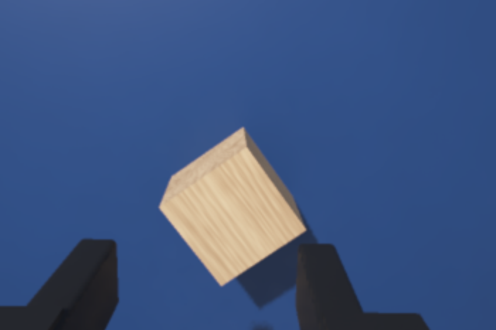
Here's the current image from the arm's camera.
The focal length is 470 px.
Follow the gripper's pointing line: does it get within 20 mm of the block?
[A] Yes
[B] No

A

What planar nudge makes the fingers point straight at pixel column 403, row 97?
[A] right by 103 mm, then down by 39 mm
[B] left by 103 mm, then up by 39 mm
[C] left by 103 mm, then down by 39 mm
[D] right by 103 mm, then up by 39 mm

D

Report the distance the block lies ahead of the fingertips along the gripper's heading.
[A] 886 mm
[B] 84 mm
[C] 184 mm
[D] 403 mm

B

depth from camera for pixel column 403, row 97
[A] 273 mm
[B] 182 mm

A

